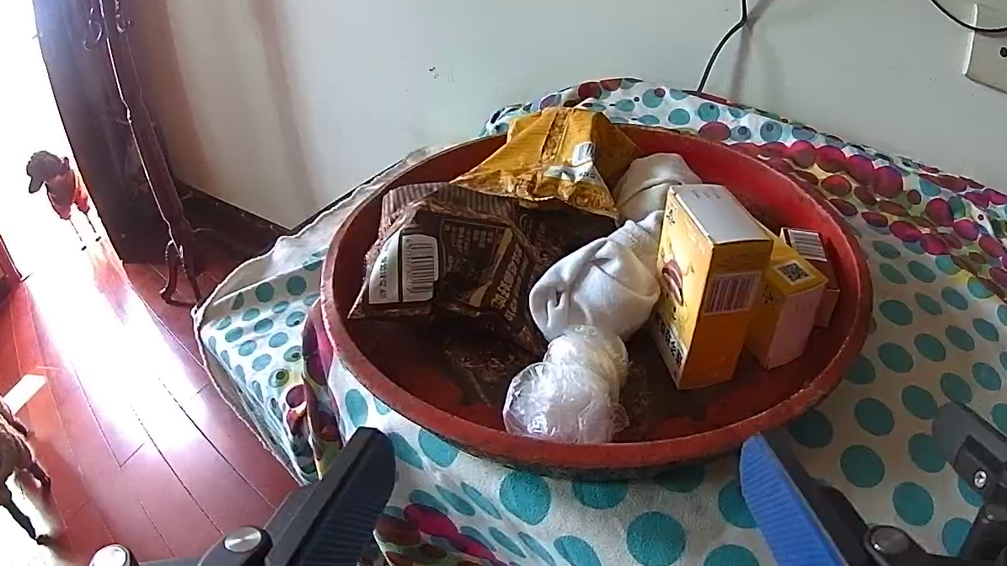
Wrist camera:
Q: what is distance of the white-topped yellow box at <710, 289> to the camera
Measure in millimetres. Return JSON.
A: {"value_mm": 209}
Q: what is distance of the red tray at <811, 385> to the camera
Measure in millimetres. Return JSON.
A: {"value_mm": 201}
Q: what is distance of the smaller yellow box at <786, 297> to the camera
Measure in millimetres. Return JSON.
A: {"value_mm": 230}
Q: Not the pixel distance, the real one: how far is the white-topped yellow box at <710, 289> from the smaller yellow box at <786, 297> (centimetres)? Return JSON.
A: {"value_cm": 4.9}
